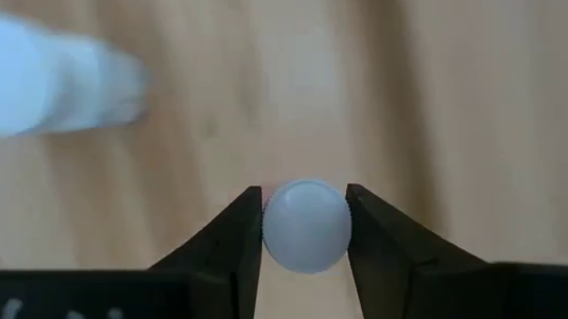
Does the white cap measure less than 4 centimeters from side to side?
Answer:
yes
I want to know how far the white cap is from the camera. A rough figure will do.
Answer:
9 centimeters
